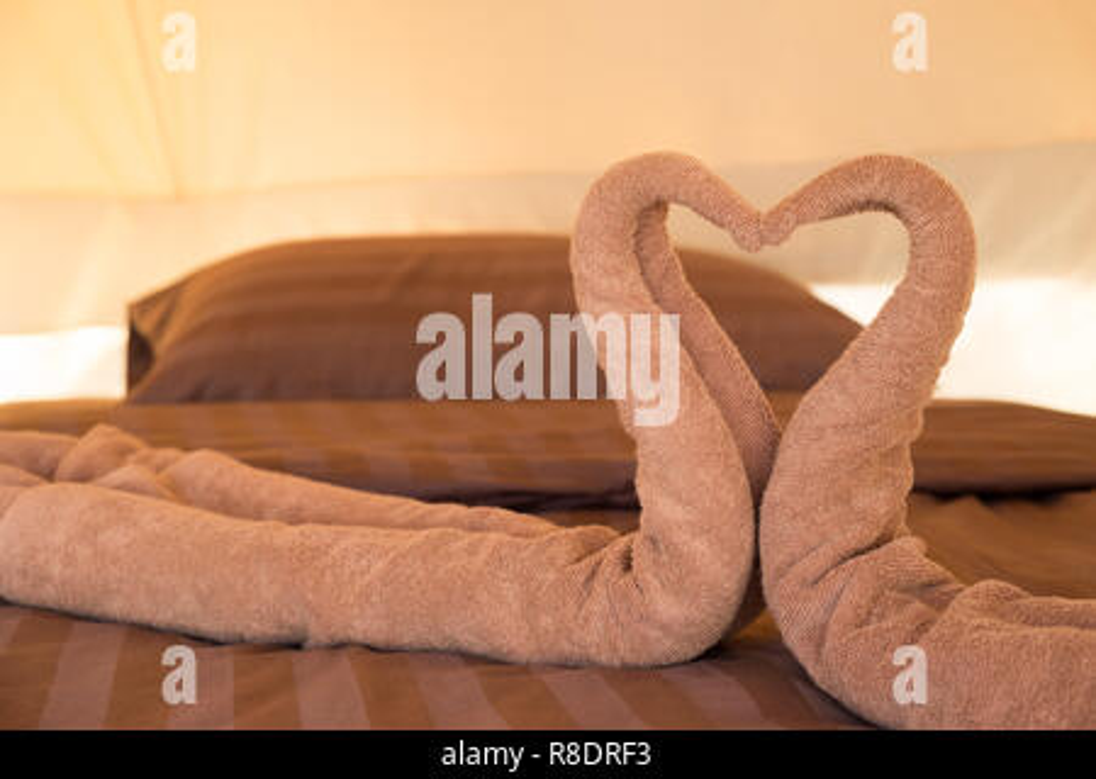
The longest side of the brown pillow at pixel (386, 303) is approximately sixty-five centimetres.
